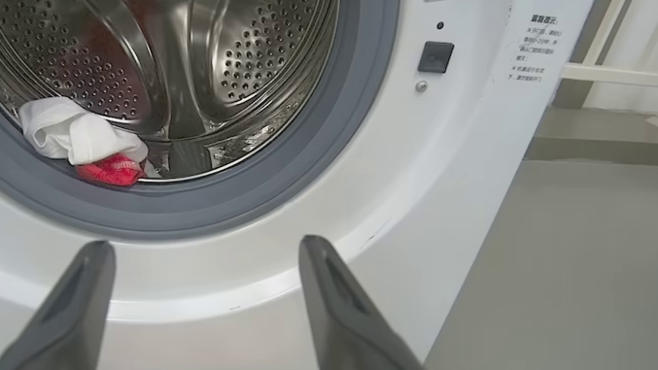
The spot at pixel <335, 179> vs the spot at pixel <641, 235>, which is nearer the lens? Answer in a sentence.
Checking the spot at pixel <335, 179> against the spot at pixel <641, 235>, the one with less depth is the spot at pixel <335, 179>.
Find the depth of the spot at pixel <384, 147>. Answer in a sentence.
The camera depth at the spot at pixel <384, 147> is 38.1 cm.
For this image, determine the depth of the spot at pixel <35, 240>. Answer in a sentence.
The spot at pixel <35, 240> sits 32.8 cm from the camera.
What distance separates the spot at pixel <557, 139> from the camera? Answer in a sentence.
Looking through the camera, the spot at pixel <557, 139> is about 132.8 cm away.
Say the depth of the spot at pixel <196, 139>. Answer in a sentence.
Looking through the camera, the spot at pixel <196, 139> is about 40.1 cm away.
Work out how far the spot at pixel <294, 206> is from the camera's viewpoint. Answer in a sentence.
In this image, the depth of the spot at pixel <294, 206> is roughly 39.0 cm.
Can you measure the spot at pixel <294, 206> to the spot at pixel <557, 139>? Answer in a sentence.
The estimated distance from the spot at pixel <557, 139> to the spot at pixel <294, 206> is 111.7 cm.
